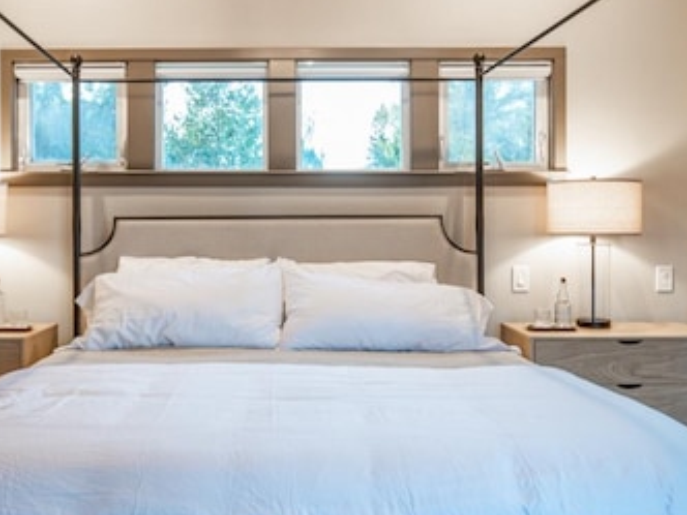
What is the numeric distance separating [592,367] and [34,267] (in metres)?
2.63

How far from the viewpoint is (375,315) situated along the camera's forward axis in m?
2.78

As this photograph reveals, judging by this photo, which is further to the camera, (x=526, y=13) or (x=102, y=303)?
(x=526, y=13)

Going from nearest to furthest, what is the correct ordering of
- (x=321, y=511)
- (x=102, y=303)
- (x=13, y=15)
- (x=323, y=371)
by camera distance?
(x=321, y=511), (x=323, y=371), (x=102, y=303), (x=13, y=15)

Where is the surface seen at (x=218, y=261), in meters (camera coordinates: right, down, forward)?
(-0.57, 0.01, 3.22)

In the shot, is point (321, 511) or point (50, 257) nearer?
point (321, 511)

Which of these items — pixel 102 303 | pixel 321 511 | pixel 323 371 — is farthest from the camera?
pixel 102 303

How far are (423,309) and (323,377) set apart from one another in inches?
28.5

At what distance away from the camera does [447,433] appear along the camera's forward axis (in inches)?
64.8

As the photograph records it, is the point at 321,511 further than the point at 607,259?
No

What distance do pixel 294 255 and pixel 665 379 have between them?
1696 mm

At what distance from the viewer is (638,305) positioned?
3663mm

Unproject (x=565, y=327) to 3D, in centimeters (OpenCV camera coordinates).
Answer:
(99, 31, 336)

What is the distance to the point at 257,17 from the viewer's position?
343 centimetres

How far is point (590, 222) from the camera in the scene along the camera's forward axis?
131 inches

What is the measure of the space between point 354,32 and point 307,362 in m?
1.76

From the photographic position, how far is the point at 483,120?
350cm

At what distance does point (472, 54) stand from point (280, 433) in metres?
2.45

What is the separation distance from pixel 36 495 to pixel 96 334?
4.50 feet

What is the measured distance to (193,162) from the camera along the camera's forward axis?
355 centimetres

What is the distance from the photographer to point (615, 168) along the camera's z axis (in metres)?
3.62

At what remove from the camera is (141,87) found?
3.43 metres

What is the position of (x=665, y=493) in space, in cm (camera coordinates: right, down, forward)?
(63, 46, 151)
